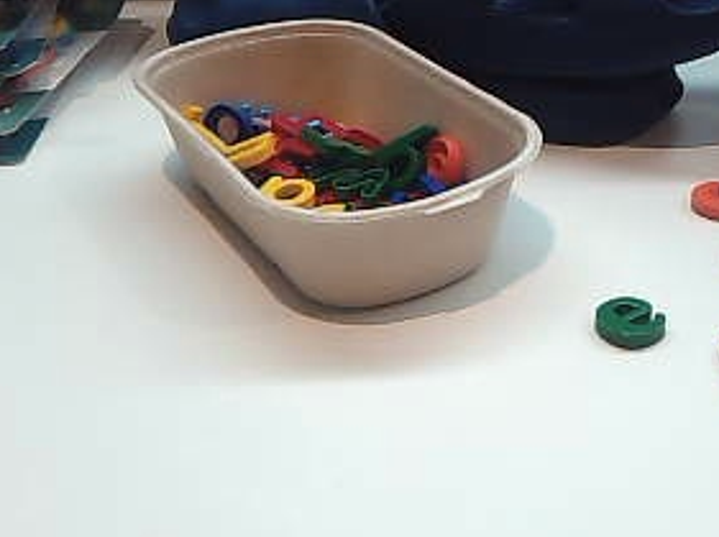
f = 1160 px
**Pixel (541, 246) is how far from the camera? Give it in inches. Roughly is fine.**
18 inches

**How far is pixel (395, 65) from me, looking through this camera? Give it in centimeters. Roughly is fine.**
50 centimeters

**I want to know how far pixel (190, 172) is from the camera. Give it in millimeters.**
519 millimeters

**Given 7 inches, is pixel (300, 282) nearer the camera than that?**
No

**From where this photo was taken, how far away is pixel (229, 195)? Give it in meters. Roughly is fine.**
0.43 meters

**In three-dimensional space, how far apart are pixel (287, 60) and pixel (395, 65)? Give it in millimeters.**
59 millimeters

